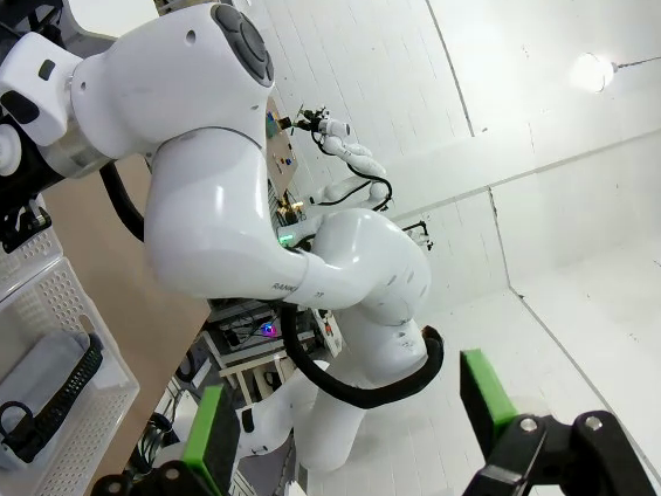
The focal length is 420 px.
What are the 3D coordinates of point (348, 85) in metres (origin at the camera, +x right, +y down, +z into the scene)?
(0.167, -1.567, 3.914)

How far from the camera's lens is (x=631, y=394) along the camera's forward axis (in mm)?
2551

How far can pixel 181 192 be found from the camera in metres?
0.283

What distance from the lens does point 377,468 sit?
123.45 inches

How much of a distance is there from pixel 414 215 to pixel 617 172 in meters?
2.500

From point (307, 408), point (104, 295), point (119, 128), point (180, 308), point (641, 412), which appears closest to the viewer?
point (119, 128)

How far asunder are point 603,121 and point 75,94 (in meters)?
4.983

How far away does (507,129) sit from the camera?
399.8 centimetres

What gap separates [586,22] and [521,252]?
2.706 metres

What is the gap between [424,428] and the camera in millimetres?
3350

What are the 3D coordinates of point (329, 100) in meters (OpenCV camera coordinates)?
(-0.013, -1.441, 3.977)

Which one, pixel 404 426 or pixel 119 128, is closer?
pixel 119 128

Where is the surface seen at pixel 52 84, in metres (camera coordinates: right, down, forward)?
(-0.201, -0.119, 0.245)

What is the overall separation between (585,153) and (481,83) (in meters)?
1.446

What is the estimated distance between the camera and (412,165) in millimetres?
4218

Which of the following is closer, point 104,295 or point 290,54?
point 104,295

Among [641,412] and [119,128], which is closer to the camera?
[119,128]

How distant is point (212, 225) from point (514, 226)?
464.9cm

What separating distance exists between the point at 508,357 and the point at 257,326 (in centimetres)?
237.6

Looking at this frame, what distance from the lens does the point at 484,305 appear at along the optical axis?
4.666 metres

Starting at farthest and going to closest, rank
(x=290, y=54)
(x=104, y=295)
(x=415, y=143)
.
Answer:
(x=415, y=143), (x=290, y=54), (x=104, y=295)

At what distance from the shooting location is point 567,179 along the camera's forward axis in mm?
4160

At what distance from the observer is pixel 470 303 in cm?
481.7
